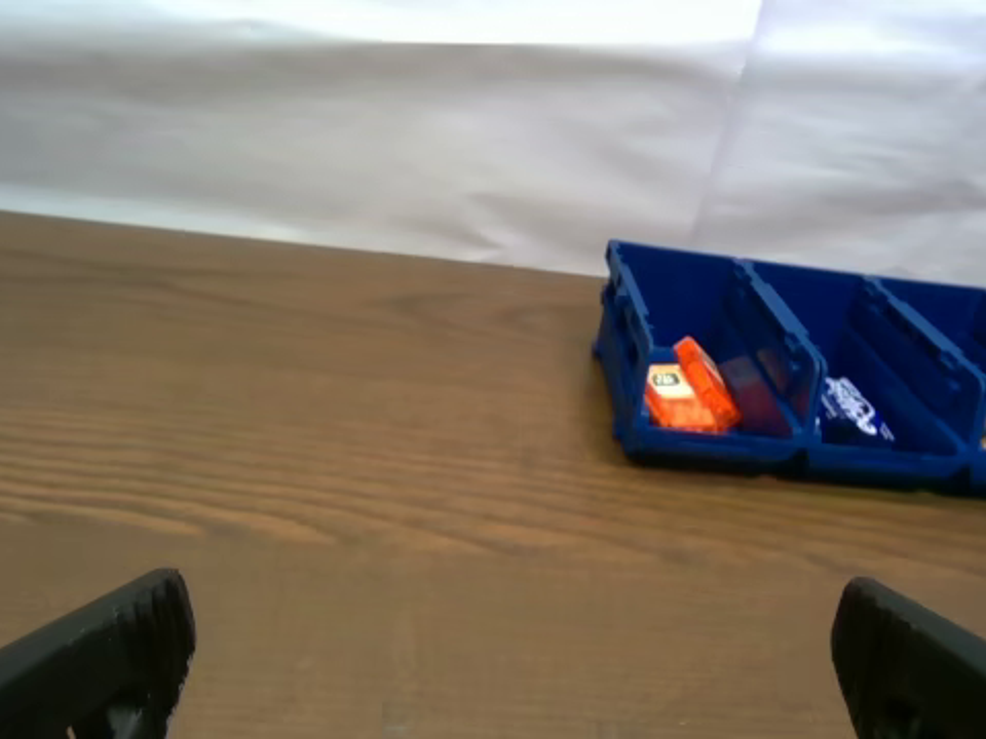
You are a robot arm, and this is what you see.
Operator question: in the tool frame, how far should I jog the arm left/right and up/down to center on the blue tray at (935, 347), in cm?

right: 25, then down: 9

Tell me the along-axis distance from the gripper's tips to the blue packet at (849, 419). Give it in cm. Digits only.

29

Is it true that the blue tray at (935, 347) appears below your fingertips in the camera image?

no

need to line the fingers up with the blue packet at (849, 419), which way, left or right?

right

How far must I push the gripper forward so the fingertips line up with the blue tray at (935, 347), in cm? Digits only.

31

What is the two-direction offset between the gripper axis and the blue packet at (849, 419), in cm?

right: 19, then down: 13

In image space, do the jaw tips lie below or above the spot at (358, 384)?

below

